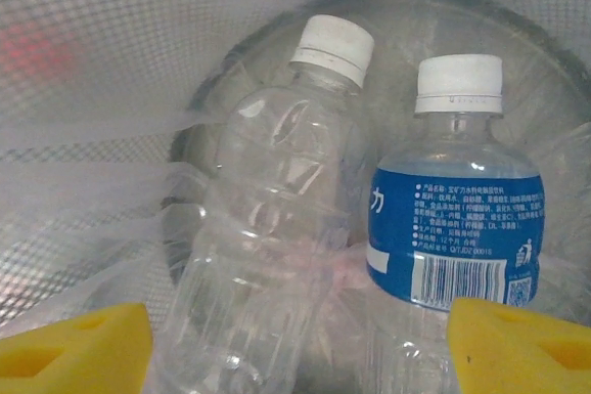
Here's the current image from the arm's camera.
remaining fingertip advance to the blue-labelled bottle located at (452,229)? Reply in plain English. The axial distance from the jaws to the blue-labelled bottle located at (452,229) is 4 centimetres.
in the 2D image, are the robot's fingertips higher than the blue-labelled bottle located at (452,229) No.
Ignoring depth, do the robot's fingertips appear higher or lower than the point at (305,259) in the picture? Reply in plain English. The robot's fingertips are lower in the picture.
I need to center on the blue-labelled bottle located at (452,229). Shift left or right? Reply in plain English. Relative to the gripper, the blue-labelled bottle located at (452,229) is on the right.
